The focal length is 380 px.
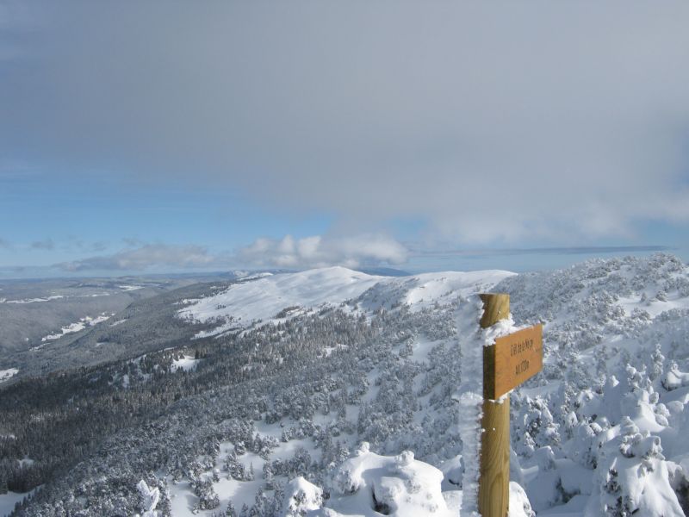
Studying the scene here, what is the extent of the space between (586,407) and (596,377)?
11.9m

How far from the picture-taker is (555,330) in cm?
4178

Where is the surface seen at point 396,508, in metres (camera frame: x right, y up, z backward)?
(1.24, -5.94, -8.95)

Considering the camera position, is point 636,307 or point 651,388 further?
point 636,307

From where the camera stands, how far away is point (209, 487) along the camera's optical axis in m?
37.1

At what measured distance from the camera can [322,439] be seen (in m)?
44.8

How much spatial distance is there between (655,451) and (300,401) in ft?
173

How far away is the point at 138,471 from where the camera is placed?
4775 cm

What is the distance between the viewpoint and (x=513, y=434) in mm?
19156

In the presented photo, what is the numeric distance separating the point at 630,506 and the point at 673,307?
42.6 meters

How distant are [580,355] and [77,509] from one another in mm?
57784

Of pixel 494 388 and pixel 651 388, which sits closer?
pixel 494 388

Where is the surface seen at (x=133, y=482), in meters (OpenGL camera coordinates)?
(-24.86, -26.38, -44.47)

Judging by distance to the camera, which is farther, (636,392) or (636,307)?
(636,307)

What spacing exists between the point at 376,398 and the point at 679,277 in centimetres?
3963

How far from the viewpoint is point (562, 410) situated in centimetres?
1936

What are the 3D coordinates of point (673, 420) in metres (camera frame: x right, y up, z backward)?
(9.66, -4.75, -11.07)

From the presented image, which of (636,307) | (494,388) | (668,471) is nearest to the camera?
(494,388)

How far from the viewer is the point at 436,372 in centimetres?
4641

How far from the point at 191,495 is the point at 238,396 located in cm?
3276

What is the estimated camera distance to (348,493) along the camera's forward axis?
10023 mm

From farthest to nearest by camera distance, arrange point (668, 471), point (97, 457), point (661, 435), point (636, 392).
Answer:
point (97, 457)
point (636, 392)
point (661, 435)
point (668, 471)

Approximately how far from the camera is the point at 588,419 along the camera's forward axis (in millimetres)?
13734
